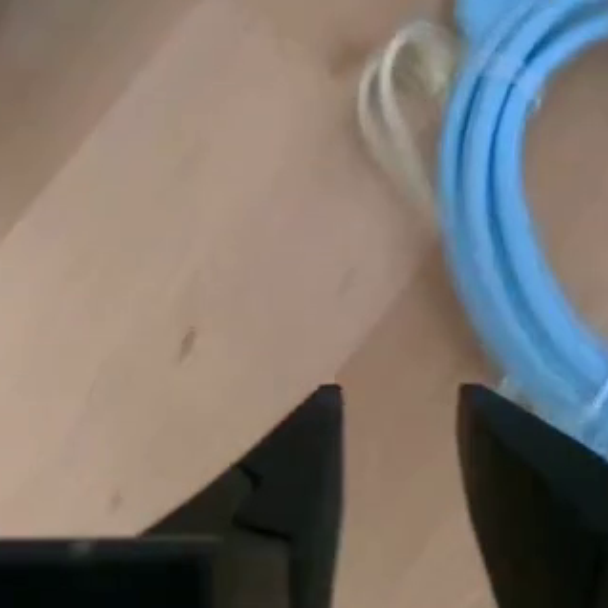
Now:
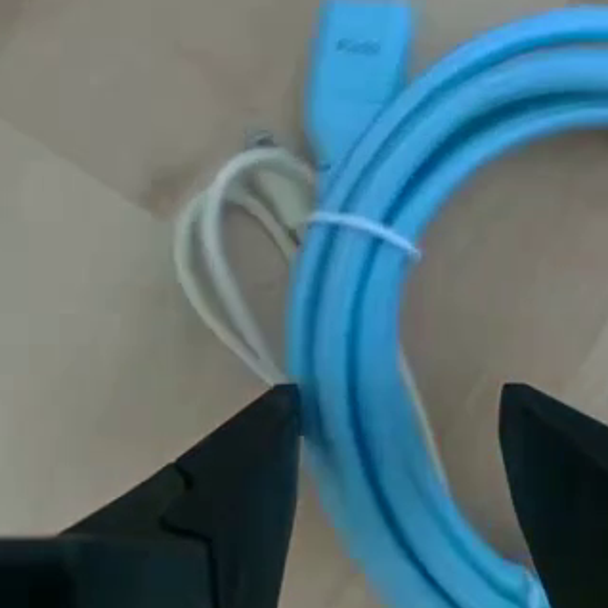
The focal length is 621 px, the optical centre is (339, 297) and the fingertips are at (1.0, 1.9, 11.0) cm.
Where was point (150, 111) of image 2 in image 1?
out of view
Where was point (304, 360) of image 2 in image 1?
[455, 173]
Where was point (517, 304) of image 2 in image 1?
[604, 177]
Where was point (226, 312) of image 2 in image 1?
[394, 143]
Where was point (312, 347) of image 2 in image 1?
[461, 163]
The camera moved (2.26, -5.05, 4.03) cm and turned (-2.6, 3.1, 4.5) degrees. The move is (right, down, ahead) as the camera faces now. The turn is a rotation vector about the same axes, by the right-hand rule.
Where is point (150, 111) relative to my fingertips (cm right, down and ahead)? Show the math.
Same point in image 1: out of view, so can't triangulate
Estimated depth: about 12.8 cm
Right of the camera = (x - centre x) * depth / focal length = (150 - 339) * 12.8 / 621 = -3.9 cm
Down from the camera = (y - centre y) * depth / focal length = (111 - 297) * 12.8 / 621 = -3.8 cm
Offset = (right, down, depth) - fingertips = (-3.9, -3.8, 12.8) - (1.0, 1.9, 11.0) = (-4.9, -5.7, 1.8) cm
Would closing now pinch that exact spot? no
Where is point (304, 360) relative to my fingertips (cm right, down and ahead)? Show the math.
Same point in image 1: (455, 173)
Lens distortion: small
Corrected for the turn = (455, 173) rotated by (2.6, -3.1, -4.5) degrees = (410, 137)
Disparity in y = 137 - 360 = -223 px
Pixels from centre = 137 - 297 = -160 px
Depth = (focal length * move down - pixels from centre * move ahead) / disparity = (621 * (-5.05) - (-160) * 4.03) / (-223) = (-3136.05 - (-644.8)) / (-223) = -2491.25 / (-223) = 11.2 cm
Right of the camera = (x - centre x) * depth / focal length = (304 - 339) * 11.2 / 621 = -0.6 cm
Down from the camera = (y - centre y) * depth / focal length = (360 - 297) * 11.2 / 621 = 1.1 cm
Offset = (right, down, depth) - fingertips = (-0.6, 1.1, 11.2) - (1.0, 1.9, 11.0) = (-1.6, -0.8, 0.2) cm
Would closing now pinch that exact spot? yes
